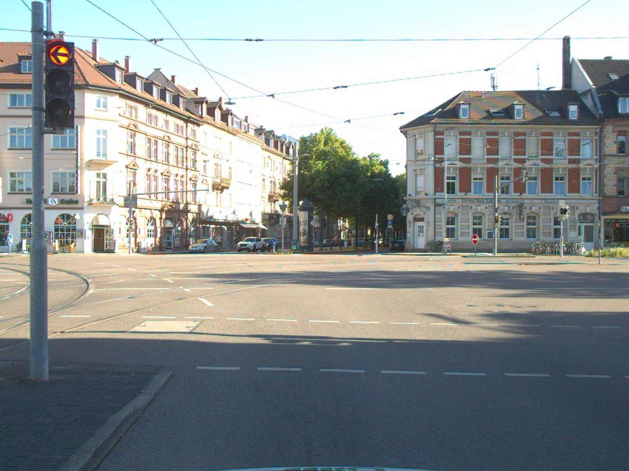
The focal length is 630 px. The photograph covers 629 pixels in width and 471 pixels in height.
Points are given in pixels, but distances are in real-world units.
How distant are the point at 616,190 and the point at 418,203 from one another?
59.2ft

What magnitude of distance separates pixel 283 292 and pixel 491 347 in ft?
24.6

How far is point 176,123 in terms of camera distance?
70.5 meters

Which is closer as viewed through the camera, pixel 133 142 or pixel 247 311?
pixel 247 311

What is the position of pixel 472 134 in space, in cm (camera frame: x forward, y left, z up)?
(5824, -1441, 877)

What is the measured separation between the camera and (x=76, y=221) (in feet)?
203

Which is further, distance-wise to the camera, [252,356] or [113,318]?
[113,318]

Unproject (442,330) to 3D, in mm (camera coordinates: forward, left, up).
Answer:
(10113, -2018, -1436)

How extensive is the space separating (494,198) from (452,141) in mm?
7610

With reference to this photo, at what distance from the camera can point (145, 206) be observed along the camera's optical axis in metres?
63.0

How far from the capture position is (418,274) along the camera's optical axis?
22571 millimetres

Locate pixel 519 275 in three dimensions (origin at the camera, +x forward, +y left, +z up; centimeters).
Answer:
(2214, -708, -133)

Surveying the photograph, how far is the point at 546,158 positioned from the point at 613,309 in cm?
4851

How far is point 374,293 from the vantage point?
51.6ft

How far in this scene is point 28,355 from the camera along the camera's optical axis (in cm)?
737

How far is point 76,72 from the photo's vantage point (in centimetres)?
611

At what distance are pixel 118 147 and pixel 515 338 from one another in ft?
177

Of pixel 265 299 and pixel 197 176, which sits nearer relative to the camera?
pixel 265 299

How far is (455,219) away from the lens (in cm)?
5848

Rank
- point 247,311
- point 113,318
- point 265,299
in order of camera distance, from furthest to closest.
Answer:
1. point 265,299
2. point 247,311
3. point 113,318

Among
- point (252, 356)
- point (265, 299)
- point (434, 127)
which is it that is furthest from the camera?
point (434, 127)

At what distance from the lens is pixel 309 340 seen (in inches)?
345

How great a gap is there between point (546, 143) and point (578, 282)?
139 feet
